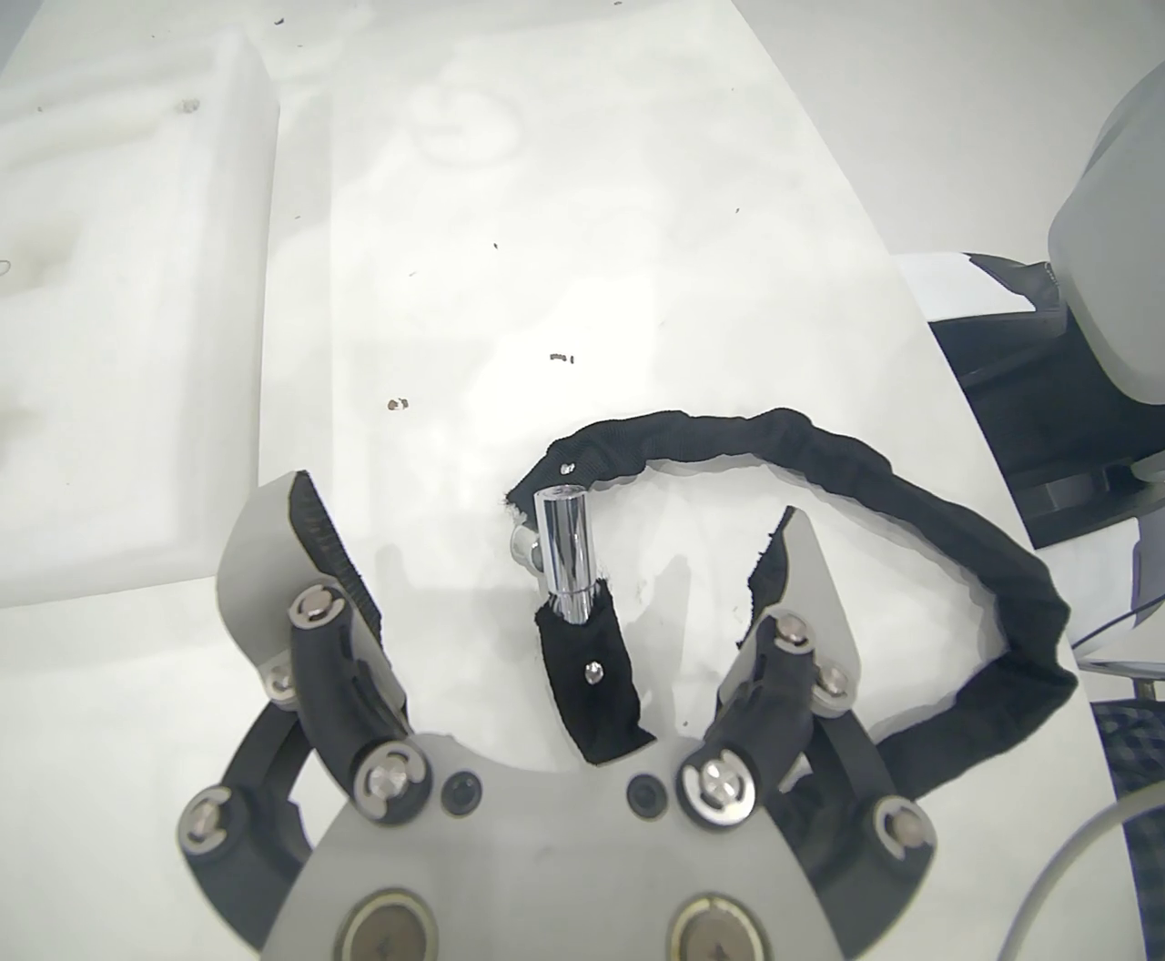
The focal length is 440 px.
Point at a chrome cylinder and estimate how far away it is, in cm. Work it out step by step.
Position in the image: (560, 509)
Opposite edges: (540, 558), (592, 551)
Span in the image = √((592 - 540)² + (558 - 551)²) = 52 px
Actual span ≈ 1.8 cm
Distance from the camera = focal length · actual span / span in the image = 440 · 1.8 / 52 = 15.2 cm
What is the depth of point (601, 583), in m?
0.16
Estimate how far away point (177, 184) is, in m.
0.19
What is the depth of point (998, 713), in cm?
15.6
